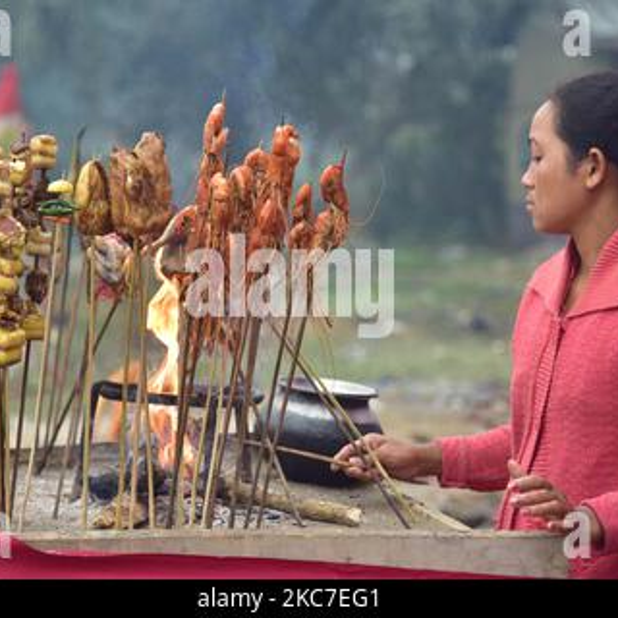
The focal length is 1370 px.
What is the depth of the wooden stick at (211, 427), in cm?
287.1
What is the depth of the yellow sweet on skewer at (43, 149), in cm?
280.5
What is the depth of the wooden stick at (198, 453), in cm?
290.0
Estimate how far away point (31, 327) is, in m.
2.750
